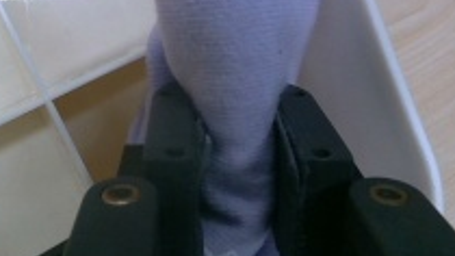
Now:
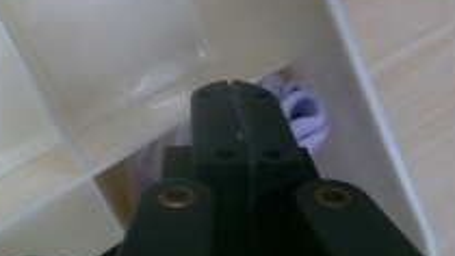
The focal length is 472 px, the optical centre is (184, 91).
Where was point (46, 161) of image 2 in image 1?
[0, 117]
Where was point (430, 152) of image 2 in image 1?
hidden
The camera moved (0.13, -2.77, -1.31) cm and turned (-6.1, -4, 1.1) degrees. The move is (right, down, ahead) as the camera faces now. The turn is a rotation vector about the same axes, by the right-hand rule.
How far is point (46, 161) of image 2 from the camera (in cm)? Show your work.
In image 1: (0, 117)
Lens distortion: small
Corrected for the turn = (0, 117) rotated by (6.1, 4, -1.1) degrees = (37, 70)
Parallax in y = 70 − 161 = -91 px
Pixels from centre = 70 − 91 = -21 px
Depth = (focal length × move down − pixels from centre × move ahead) ÷ parallax = (472 × (-2.77) − (-21) × (-1.31)) ÷ (-91) = (-1307.44 − 27.51) ÷ (-91) = -1334.95 ÷ (-91) = 14.7 cm
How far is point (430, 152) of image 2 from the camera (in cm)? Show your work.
In image 1: hidden, so can't triangulate
Depth by eye ≈ 19.8 cm
